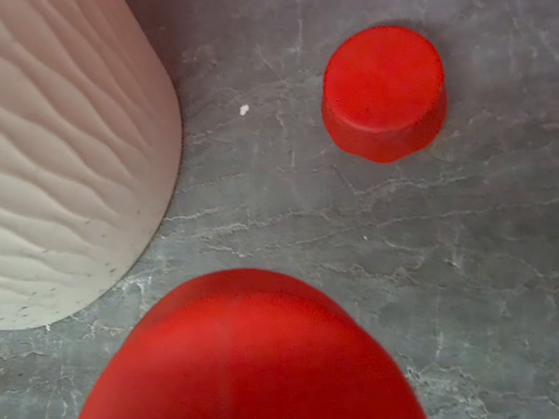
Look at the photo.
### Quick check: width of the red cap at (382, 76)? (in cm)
It measures about 6.3 cm.

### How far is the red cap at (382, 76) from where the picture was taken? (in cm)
About 25.9 cm.

